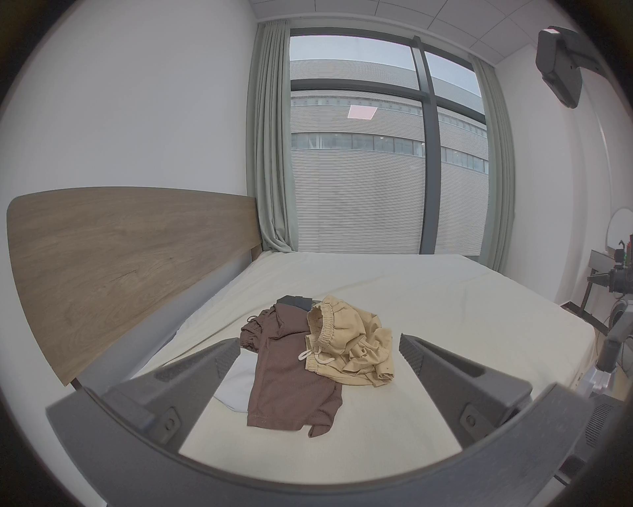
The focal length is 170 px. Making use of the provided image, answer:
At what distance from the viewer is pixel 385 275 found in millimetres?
975

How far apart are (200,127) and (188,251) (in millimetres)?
650

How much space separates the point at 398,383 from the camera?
0.331 metres

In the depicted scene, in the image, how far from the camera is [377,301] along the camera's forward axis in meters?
0.707

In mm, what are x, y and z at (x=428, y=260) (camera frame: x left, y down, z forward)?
(-926, 58, 1253)

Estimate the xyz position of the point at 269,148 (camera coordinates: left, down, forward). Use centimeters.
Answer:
(36.8, -83.3, 119.2)

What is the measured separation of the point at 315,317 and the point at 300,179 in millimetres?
1264

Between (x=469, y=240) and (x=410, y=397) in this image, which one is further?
(x=469, y=240)

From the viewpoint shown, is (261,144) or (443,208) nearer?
(261,144)

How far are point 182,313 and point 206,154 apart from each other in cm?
79.9

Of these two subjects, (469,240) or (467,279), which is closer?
(467,279)

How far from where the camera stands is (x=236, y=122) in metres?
1.011

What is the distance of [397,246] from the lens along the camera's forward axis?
5.260 feet

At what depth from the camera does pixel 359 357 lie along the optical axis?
1.211 feet

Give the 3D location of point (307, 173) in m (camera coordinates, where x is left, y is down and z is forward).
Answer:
(0.075, -0.711, 1.428)

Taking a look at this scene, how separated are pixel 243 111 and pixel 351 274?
59.26 inches

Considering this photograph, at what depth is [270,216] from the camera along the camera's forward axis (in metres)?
1.317

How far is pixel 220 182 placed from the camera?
2.974 ft

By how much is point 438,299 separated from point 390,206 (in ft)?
3.490

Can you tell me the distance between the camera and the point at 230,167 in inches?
39.39

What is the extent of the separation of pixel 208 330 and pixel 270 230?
967 millimetres

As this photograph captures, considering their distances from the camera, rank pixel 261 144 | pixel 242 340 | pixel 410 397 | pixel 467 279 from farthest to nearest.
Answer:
pixel 261 144
pixel 467 279
pixel 242 340
pixel 410 397

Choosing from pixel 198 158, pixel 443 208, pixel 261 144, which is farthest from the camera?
pixel 443 208
